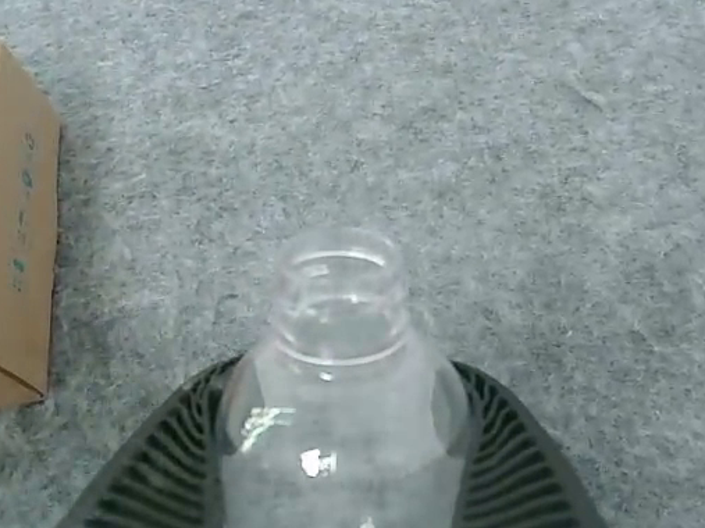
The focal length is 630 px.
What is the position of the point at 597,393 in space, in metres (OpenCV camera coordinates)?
(0.085, 0.045, 0.214)

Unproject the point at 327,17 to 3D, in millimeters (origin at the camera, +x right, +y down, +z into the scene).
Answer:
(-13, -131, 336)

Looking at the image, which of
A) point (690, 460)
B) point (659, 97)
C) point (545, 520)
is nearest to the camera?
point (545, 520)

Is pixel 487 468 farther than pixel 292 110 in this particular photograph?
No

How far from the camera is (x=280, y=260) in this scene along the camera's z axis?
0.263 metres

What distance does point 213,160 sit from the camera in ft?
0.978

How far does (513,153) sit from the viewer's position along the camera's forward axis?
271 mm

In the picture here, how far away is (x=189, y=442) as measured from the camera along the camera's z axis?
0.105m

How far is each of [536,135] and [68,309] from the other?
0.701ft

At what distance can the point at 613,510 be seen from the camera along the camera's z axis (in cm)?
19.6

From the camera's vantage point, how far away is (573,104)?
0.915ft

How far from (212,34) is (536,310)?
0.760ft

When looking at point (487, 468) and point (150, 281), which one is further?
point (150, 281)

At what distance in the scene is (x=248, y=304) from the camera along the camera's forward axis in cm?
25.6

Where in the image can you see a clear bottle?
(337, 460)

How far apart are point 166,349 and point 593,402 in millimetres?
162

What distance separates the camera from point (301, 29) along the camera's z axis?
1.099 feet

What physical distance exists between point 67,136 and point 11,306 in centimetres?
11.8
